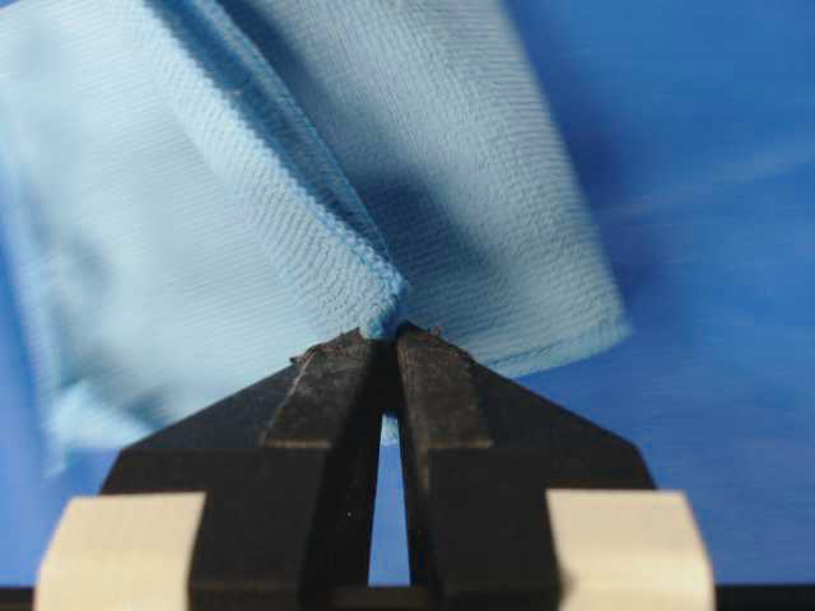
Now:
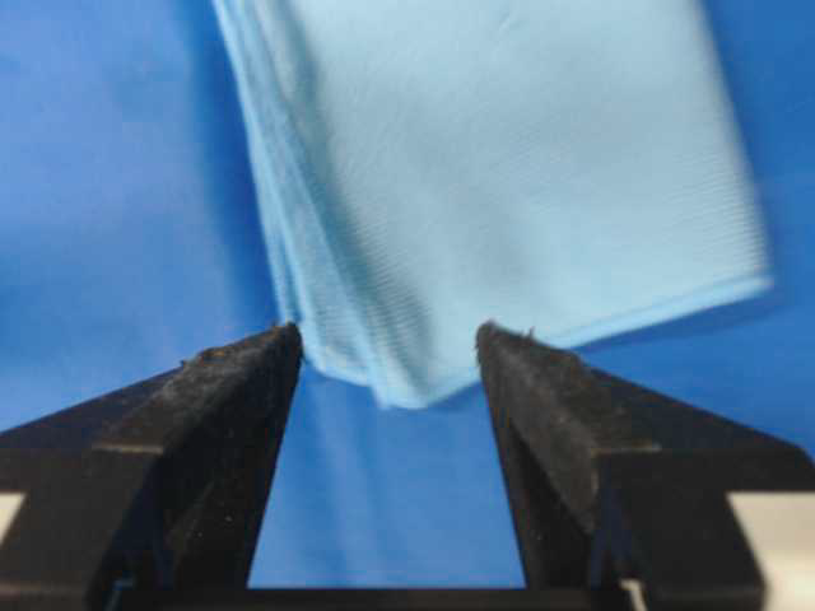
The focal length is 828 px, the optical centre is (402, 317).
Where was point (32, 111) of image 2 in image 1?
out of view
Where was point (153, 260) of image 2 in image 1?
out of view
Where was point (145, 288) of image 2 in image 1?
out of view
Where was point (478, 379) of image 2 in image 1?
hidden
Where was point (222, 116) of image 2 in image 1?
out of view
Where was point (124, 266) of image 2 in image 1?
out of view
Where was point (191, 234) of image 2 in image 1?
out of view
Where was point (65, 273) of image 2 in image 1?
out of view
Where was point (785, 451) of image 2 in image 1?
on the gripper
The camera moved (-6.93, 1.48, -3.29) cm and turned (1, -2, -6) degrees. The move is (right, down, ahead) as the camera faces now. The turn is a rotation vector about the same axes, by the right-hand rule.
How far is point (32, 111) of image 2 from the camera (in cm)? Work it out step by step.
Match in image 1: out of view, so can't triangulate
Estimated depth ~ 29.2 cm
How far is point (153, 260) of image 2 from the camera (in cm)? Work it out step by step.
Match in image 1: out of view, so can't triangulate
Estimated depth ~ 28.5 cm
